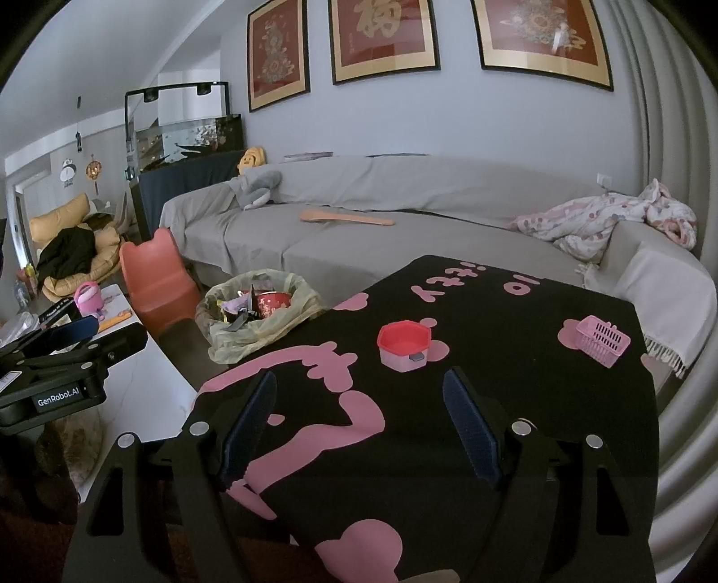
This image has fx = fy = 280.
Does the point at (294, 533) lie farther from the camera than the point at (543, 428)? No
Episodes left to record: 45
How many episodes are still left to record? There are 45 episodes left to record.
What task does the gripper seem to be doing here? It seems to be lining up over the black and pink cloth to pick up or move one of the small containers on it.
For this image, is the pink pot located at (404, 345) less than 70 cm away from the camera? Yes
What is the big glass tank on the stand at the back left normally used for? It's an aquarium, normally used for keeping fish.
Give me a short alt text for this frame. Robot gripper facing a table in a living room
